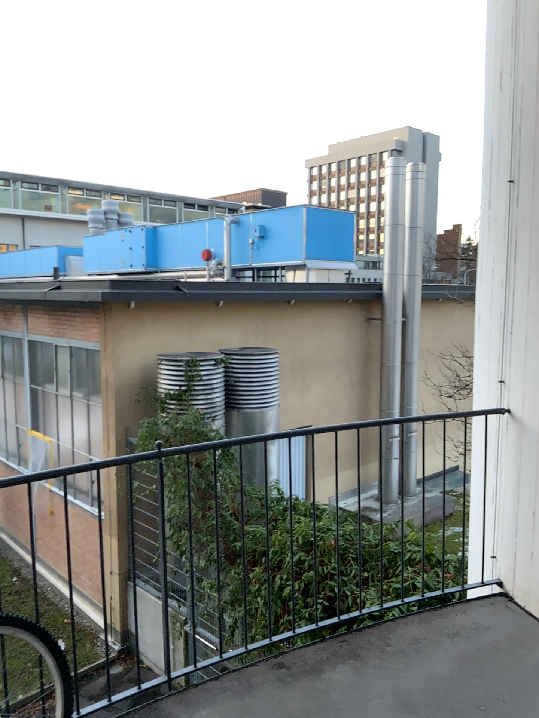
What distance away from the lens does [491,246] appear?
134 inches

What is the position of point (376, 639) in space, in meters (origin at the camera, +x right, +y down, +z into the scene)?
(0.51, 1.36, 2.83)

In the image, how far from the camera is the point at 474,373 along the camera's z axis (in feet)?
11.6

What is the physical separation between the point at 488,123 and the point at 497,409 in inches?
62.3

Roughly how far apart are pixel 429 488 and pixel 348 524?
52 cm

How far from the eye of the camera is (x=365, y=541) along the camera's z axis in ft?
9.86

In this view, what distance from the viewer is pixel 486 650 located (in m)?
2.74

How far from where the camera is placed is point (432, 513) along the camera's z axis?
316cm

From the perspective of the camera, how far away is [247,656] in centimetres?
269

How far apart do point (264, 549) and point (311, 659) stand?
522 millimetres

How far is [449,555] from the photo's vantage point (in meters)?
3.19

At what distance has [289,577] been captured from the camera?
2.83 m

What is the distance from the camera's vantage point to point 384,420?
2.96m

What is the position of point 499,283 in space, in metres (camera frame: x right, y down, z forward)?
(1.28, -0.37, 3.31)

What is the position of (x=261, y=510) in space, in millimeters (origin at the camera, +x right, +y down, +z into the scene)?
(-33, 723, 2723)
